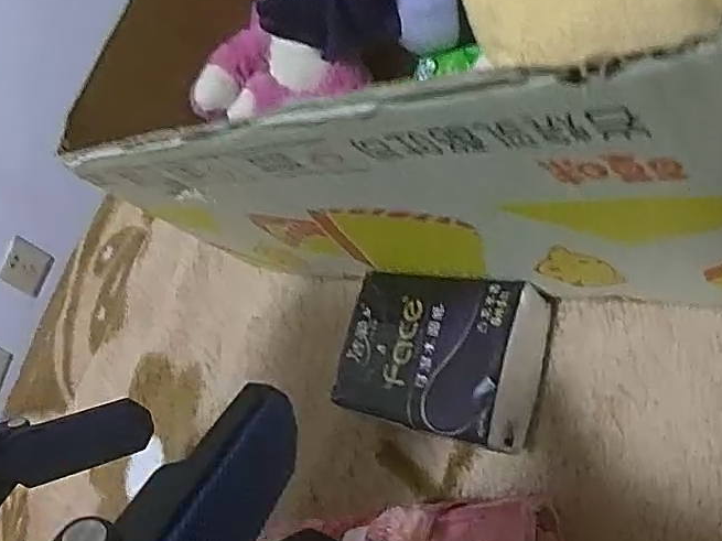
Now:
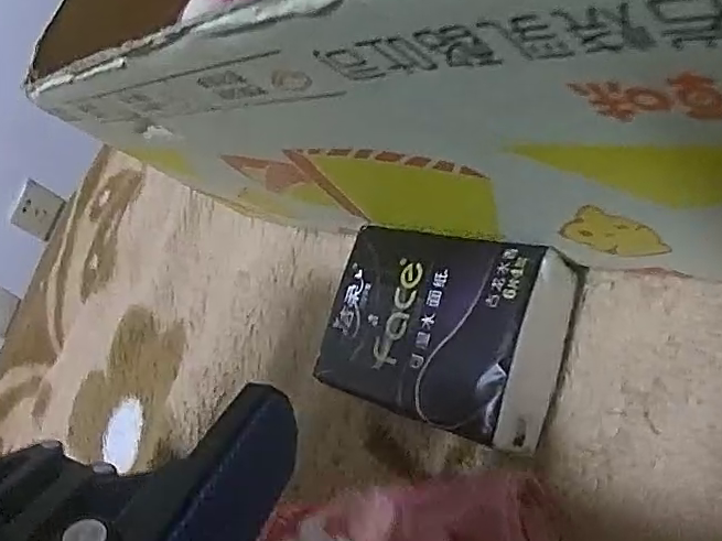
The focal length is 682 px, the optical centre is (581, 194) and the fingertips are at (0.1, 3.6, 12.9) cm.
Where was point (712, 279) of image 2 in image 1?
[659, 302]
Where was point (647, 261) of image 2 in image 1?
[607, 290]
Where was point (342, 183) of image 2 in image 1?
[354, 236]
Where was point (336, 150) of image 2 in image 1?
[354, 210]
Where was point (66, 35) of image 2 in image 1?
[94, 106]
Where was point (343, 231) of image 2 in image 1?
[348, 277]
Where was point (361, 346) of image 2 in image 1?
[371, 372]
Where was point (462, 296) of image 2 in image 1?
[457, 325]
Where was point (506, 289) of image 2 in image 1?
[493, 317]
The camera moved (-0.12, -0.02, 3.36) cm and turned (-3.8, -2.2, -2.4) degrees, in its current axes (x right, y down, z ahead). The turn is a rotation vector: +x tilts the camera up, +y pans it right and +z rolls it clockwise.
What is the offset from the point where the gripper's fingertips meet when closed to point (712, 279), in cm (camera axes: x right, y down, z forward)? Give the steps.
Same point in image 1: (659, 302)
Lens distortion: small
Without the rotation = (659, 302) rotated by (3.8, 2.2, 2.4) degrees = (681, 260)
Parallax in x = 681 - 712 = -31 px
Pixels from centre = 681 - 581 = 100 px
Depth = (focal length * move right - pixels from centre * move ahead) / parallax = (682 * (-0.12) - 100 * 3.36) / (-31) = (-81.84 - 336) / (-31) = -417.84 / (-31) = 13.5 cm
Right of the camera = (x - centre x) * depth / focal length = (712 - 581) * 13.5 / 682 = 2.6 cm
Down from the camera = (y - centre y) * depth / focal length = (279 - 194) * 13.5 / 682 = 1.7 cm
Offset = (right, down, depth) - fingertips = (2.6, 1.7, 13.5) - (0.1, 3.6, 12.9) = (2.5, -1.9, 0.6) cm
Between the fingers? maybe
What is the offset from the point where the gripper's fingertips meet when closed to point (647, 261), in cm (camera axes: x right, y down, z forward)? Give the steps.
Same point in image 1: (607, 290)
Lens distortion: small
Without the rotation = (607, 290) rotated by (3.8, 2.2, 2.4) degrees = (630, 246)
Parallax in x = 630 - 647 = -17 px
Pixels from centre = 630 - 581 = 49 px
Depth = (focal length * move right - pixels from centre * move ahead) / parallax = (682 * (-0.12) - 49 * 3.36) / (-17) = (-81.84 - 164.64) / (-17) = -246.48 / (-17) = 14.5 cm
Right of the camera = (x - centre x) * depth / focal length = (647 - 581) * 14.5 / 682 = 1.4 cm
Down from the camera = (y - centre y) * depth / focal length = (261 - 194) * 14.5 / 682 = 1.4 cm
Offset = (right, down, depth) - fingertips = (1.4, 1.4, 14.5) - (0.1, 3.6, 12.9) = (1.3, -2.2, 1.6) cm
Between the fingers? no
